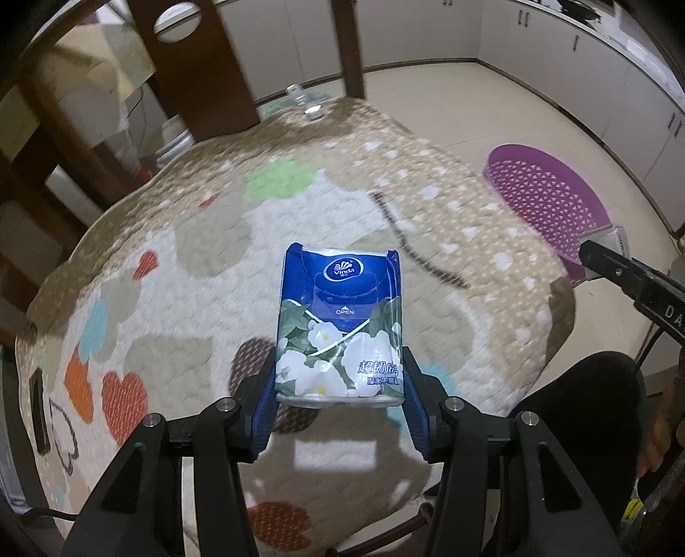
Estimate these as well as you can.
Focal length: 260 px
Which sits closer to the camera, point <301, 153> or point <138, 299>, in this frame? point <138, 299>
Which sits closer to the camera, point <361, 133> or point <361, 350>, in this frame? point <361, 350>
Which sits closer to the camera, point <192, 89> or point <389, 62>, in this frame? point <192, 89>
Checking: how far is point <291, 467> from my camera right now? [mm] 147 millimetres
